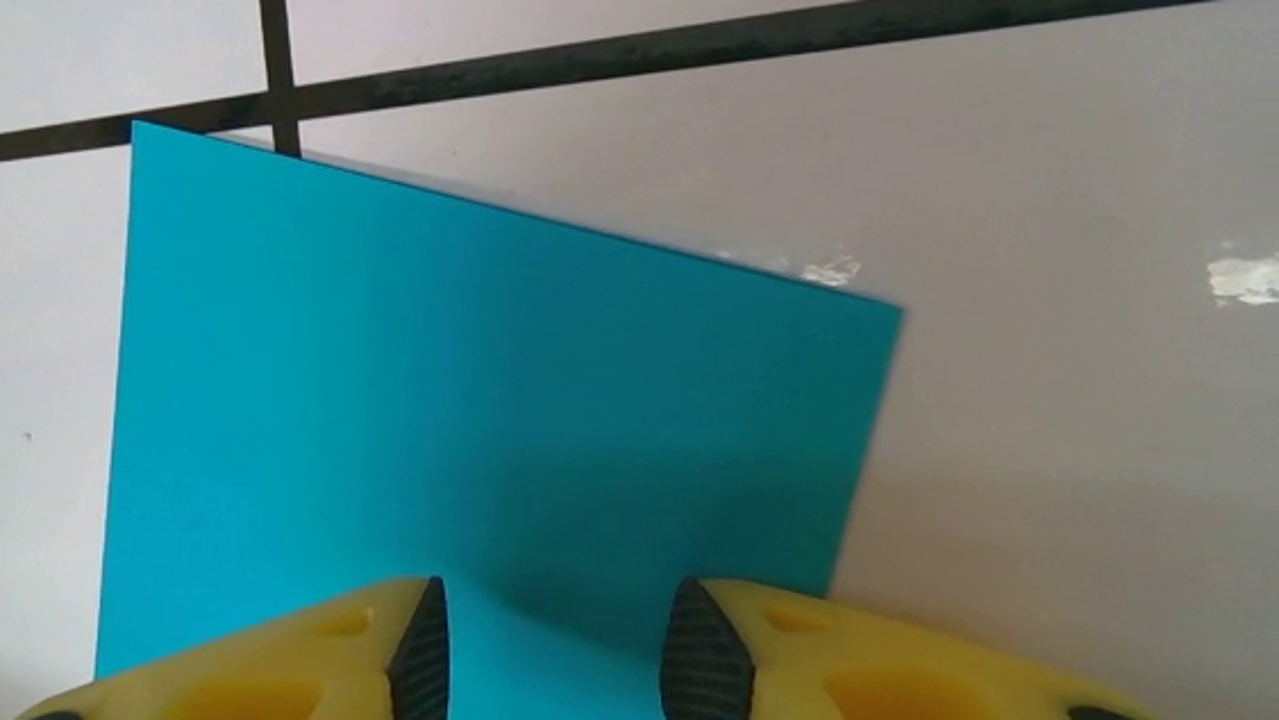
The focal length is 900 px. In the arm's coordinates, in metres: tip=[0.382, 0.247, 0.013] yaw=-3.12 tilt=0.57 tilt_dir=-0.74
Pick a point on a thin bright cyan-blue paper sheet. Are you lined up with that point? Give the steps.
Thin bright cyan-blue paper sheet: pixel (382, 380)
Going straight down, the gripper lands at: (585, 605)
Gap right in the picture ≈ -0.025 m
Gap up in the picture ≈ 0.024 m
Picture right, in the arm's axes = (cos(yaw), sin(yaw)) = (cos(-3.12), sin(-3.12)) = (-1.000, -0.022)
Picture up, in the arm's axes = (-sin(yaw), cos(yaw)) = (0.022, -1.000)
Move = gap right × picture right + gap up × picture up = -0.025 × (-1.000, -0.022) + 0.024 × (0.022, -1.000) = (0.026, -0.023) m
Goal = tip + move = (0.382, 0.247) + (0.026, -0.023) = (0.408, 0.224) m
Length of the move = √(0.026² + (-0.023)²) = 0.035 m
Lined up (within 0.02 m)? 0.035 ≥ 0.02, so no
